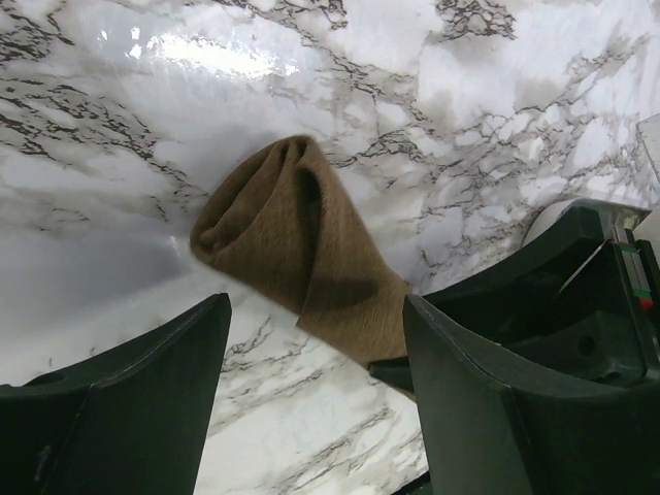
[request] How far forward is the dark brown napkin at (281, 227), measured from the fingertips along where the gripper points?
[reply] I'd say 19 millimeters.
[request] Is the dark brown napkin sitting left or right of the fingertips?
[reply] left
